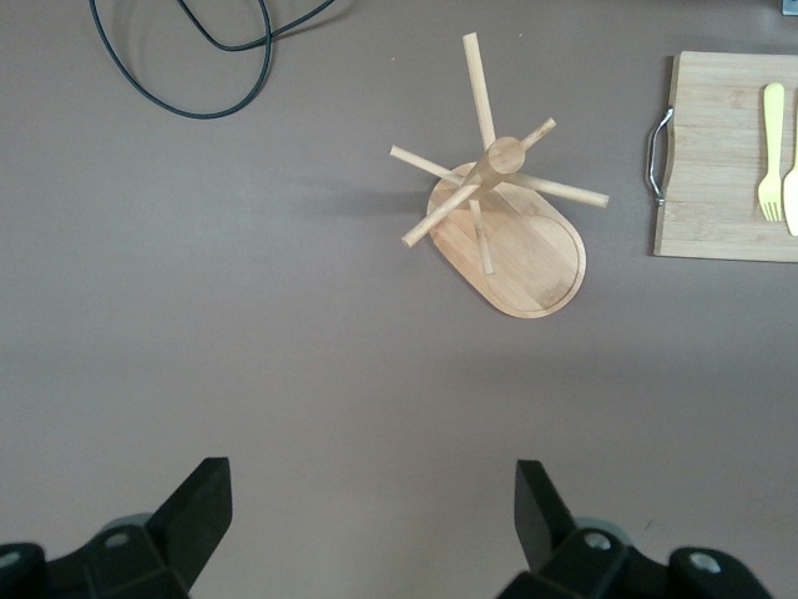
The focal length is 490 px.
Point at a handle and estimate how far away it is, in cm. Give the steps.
Pixel: (774, 90)
Edge pixels: (773, 82), (773, 171)
Span in pixels = 171 - 82 = 89 px
True span ≈ 10.0 cm
Distance = focal length · true span / span in pixels = 490 · 10.0 / 89 = 55.1 cm
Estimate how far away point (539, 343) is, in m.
0.617
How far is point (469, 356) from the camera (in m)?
0.620
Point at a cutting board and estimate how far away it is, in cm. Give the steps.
Pixel: (711, 217)
Edge pixels: (725, 258), (732, 53)
Span in pixels = √((732 - 725)² + (258 - 53)²) = 205 px
True span ≈ 23.8 cm
Distance = focal length · true span / span in pixels = 490 · 23.8 / 205 = 56.9 cm
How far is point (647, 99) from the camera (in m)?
0.581
